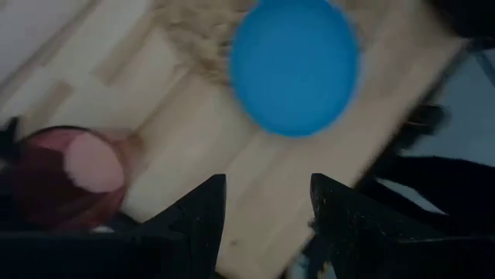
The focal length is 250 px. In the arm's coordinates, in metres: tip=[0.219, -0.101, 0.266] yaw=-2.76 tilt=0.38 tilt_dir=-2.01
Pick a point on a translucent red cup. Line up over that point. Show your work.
Translucent red cup: pixel (69, 177)
Going straight down, the gripper lands at: (205, 137)
Gap right in the image ≈ -0.185 m
Gap up in the image ≈ -0.050 m
Image right, in the arm's axes = (cos(yaw), sin(yaw)) = (cos(-2.76), sin(-2.76)) = (-0.928, -0.372)
Image up, in the arm's axes = (-sin(yaw), cos(yaw)) = (0.372, -0.928)
Move = gap right × image right + gap up × image up = -0.185 × (-0.928, -0.372) + (-0.050) × (0.372, -0.928) = (0.153, 0.115) m
New position = tip + move = (0.219, -0.101) + (0.153, 0.115) = (0.372, 0.014) m
Length of the move = √(0.153² + 0.115²) = 0.191 m
Already lined up (within 0.02 m)? 0.191 ≥ 0.02, so no
